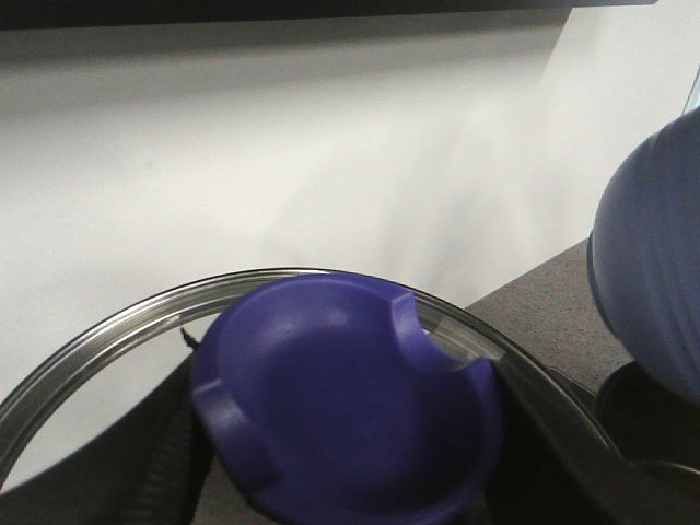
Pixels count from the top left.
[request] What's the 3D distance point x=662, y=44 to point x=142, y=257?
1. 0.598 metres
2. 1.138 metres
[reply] 1.
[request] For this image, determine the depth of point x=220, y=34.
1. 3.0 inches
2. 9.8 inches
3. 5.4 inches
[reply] 2.
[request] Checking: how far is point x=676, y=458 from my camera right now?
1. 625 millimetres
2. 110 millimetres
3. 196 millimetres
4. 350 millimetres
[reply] 4.
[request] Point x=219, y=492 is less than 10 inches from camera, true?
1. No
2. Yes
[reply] 2.
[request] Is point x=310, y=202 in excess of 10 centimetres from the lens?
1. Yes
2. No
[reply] 1.
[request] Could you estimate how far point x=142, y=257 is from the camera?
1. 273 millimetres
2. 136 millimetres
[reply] 1.
